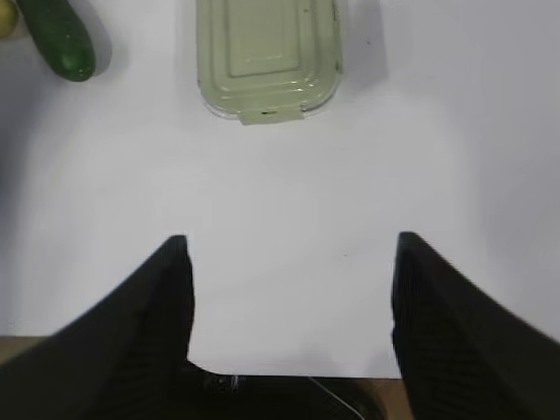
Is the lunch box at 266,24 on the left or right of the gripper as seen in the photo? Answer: Left.
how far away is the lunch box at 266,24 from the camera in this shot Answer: Maybe 35.8 cm.
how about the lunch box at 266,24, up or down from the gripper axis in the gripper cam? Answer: In the picture, up.
